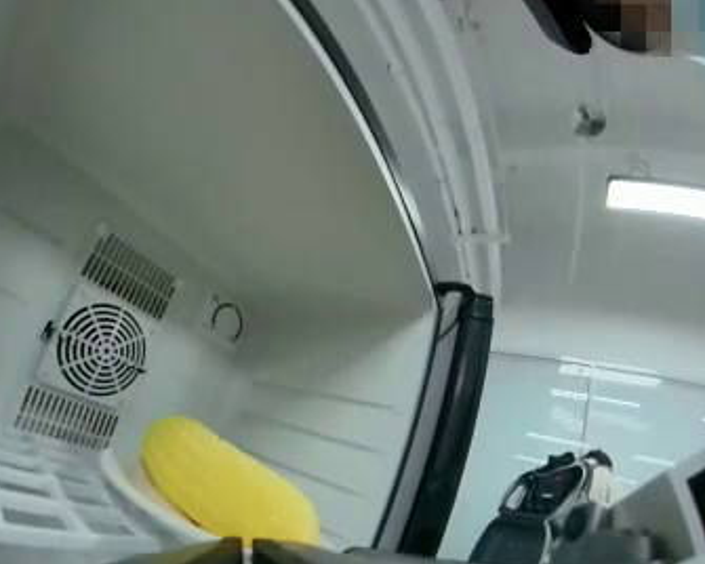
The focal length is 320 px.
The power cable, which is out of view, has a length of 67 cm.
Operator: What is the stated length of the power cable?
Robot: The stated length of the power cable is 67 cm.
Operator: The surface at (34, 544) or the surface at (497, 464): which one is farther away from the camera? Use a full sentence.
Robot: Comparing how far the surface at (34, 544) and the surface at (497, 464) are from the camera, the farther is the surface at (497, 464).
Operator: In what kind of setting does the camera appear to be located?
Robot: Inside an open refrigerator, within a room.
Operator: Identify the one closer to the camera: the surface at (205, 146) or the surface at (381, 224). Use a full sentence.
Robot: Between the surface at (205, 146) and the surface at (381, 224), the one that comes first in depth is the surface at (205, 146).
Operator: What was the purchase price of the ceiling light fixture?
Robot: The photo cannot show that.
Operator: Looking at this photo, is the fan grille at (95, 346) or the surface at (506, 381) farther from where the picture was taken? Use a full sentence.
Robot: From the camera's viewpoint, the farther of the fan grille at (95, 346) and the surface at (506, 381) is the surface at (506, 381).
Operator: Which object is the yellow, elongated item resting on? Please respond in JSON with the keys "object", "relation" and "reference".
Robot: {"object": "yellow elongated item", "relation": "on", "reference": "white plate"}
